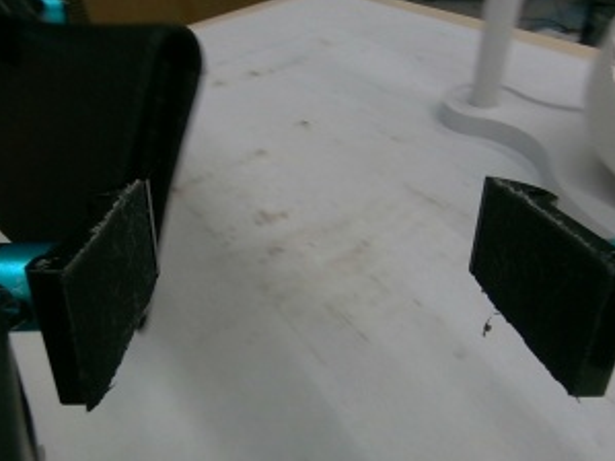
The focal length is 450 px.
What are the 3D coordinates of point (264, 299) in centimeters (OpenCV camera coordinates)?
(-2.2, 3.5, 22.8)

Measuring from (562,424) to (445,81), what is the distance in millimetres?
303

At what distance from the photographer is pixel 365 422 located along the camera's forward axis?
0.18m

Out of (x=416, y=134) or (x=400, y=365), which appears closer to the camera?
(x=400, y=365)

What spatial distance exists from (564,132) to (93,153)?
0.28 m

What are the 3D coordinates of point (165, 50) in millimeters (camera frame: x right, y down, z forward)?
(-44, -56, 135)

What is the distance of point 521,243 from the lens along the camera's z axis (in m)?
0.10

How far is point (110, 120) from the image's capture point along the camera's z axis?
142 millimetres

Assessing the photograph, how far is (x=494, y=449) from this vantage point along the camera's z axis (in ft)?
0.55

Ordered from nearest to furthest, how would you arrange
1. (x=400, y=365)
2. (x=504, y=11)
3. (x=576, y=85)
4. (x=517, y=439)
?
(x=517, y=439) → (x=400, y=365) → (x=504, y=11) → (x=576, y=85)

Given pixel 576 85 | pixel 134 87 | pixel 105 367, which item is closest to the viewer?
pixel 105 367

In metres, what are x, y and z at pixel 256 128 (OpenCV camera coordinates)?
(-0.042, -0.083, 0.362)

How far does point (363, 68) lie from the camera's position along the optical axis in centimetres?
43.3

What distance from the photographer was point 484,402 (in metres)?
0.18

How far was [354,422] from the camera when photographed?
178 millimetres

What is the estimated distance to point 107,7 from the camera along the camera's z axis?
5.594 ft

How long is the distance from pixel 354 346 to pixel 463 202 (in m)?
0.12

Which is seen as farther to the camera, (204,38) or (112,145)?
(204,38)

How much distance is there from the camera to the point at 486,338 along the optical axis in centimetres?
20.2

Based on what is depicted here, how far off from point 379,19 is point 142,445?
1.676 feet

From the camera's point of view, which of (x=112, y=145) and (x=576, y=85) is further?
(x=576, y=85)

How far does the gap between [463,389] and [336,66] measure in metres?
0.34
